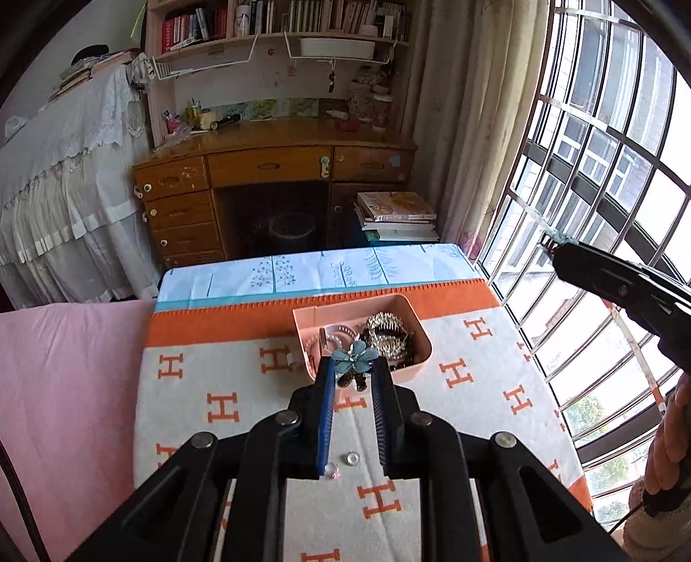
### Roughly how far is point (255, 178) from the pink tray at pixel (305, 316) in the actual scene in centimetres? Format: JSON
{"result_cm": 81}

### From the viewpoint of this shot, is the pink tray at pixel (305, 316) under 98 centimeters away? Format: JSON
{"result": true}

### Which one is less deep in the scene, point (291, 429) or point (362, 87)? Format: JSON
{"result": "point (291, 429)"}

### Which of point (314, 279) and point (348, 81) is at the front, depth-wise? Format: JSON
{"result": "point (314, 279)"}

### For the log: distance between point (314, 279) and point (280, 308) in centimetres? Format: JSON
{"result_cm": 9}

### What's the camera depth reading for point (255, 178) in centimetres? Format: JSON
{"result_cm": 100}

